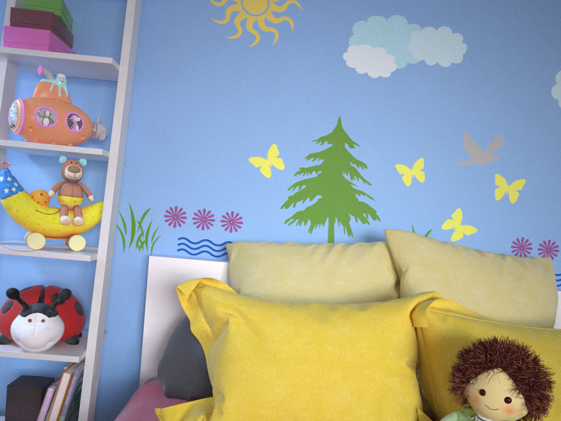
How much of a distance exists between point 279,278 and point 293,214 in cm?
36

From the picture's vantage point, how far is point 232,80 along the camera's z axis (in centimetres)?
179

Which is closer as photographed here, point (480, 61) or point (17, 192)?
point (17, 192)

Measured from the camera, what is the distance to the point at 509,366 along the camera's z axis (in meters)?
0.99

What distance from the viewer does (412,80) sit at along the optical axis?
1.82 meters

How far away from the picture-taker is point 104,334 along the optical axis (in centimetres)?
168

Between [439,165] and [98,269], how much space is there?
118 cm

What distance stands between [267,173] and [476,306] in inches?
31.3

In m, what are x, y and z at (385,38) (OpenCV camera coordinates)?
(0.36, -0.58, 1.81)

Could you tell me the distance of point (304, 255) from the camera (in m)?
1.55

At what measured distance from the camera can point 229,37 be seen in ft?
5.87

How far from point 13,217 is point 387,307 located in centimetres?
107

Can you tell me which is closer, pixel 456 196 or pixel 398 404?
pixel 398 404

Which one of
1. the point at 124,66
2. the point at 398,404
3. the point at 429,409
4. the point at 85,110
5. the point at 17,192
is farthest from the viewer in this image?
the point at 85,110

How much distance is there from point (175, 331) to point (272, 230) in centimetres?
49

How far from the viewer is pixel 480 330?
3.97 ft

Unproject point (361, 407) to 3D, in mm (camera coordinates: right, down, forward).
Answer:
(175, 422, 1094)

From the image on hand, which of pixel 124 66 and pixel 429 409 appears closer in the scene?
pixel 429 409

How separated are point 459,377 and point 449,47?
1.21 metres

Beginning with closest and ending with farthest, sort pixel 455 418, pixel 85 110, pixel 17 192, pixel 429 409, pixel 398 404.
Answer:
pixel 455 418, pixel 398 404, pixel 429 409, pixel 17 192, pixel 85 110

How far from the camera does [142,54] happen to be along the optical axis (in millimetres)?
1776

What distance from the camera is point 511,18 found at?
72.1 inches

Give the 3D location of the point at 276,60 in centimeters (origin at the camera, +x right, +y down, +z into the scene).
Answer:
(-1, -51, 180)
